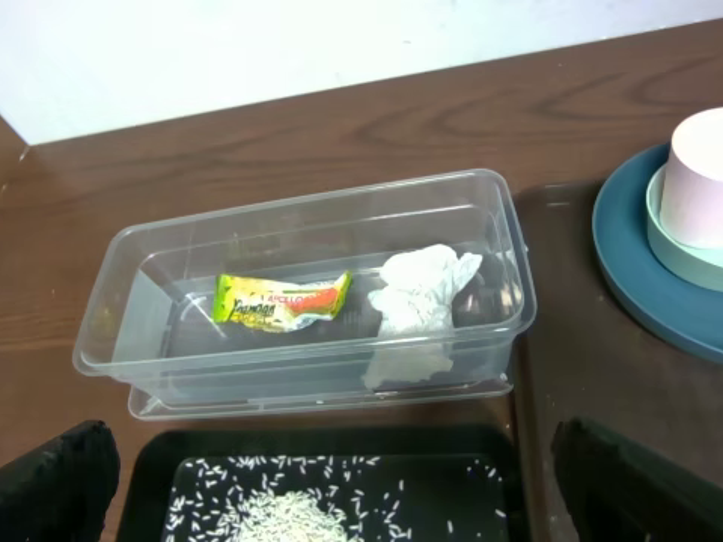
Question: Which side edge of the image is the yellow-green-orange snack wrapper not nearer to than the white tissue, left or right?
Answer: right

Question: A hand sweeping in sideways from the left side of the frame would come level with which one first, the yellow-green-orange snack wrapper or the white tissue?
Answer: the yellow-green-orange snack wrapper

